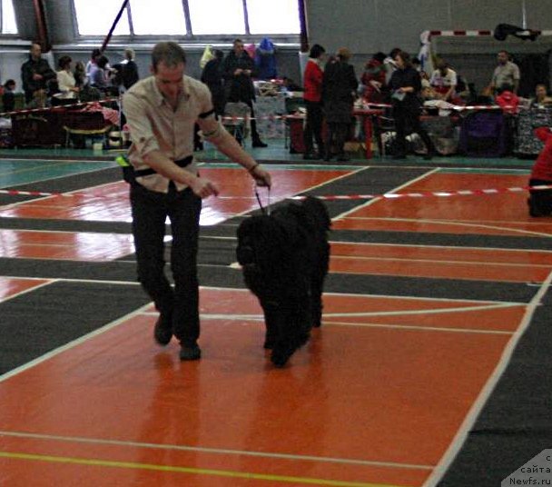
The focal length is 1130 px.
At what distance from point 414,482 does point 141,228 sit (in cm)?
235

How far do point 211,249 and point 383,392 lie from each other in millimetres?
4307

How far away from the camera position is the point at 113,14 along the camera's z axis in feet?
91.7

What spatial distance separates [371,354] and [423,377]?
0.53m

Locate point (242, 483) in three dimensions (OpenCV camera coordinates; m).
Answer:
(-0.13, 0.91, 4.27)

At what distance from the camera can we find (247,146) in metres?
20.3

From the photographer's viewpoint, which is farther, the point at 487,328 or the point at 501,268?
the point at 501,268

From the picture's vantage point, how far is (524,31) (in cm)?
2166

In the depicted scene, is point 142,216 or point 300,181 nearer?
point 142,216

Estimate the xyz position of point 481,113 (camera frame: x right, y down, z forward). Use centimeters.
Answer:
(323, -205, 1772)

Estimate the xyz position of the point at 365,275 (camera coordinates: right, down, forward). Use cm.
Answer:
(66, 24, 838)

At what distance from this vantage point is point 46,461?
14.9 ft

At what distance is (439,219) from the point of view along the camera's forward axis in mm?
11211

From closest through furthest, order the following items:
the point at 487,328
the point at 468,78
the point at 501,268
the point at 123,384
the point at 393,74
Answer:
the point at 123,384 < the point at 487,328 < the point at 501,268 < the point at 393,74 < the point at 468,78

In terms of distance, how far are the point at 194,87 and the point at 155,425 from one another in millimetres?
1863

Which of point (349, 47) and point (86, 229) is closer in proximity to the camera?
point (86, 229)

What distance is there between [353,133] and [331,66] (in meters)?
1.79

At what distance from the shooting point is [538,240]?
32.7 ft

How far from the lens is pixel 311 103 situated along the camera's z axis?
17.5m

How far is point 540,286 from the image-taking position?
7.88 metres

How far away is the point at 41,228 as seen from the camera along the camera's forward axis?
35.8 feet

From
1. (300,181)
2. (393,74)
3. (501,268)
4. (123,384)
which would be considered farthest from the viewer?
(393,74)

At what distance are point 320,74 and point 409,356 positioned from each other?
11743mm
